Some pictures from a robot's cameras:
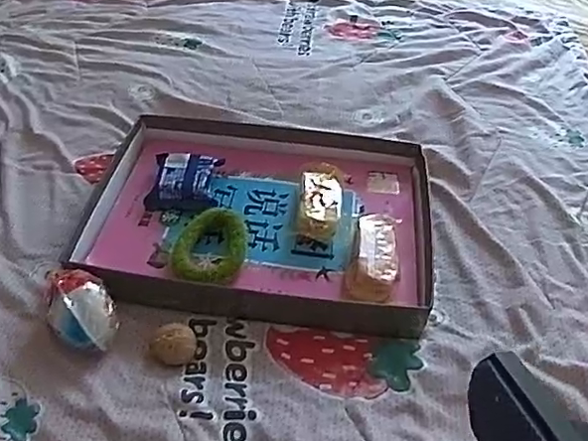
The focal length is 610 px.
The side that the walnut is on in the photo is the left.
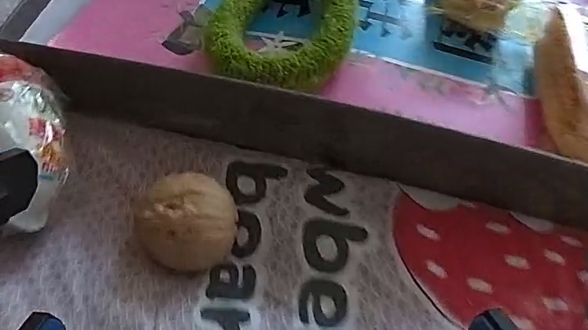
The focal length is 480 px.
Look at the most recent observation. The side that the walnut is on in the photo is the left.
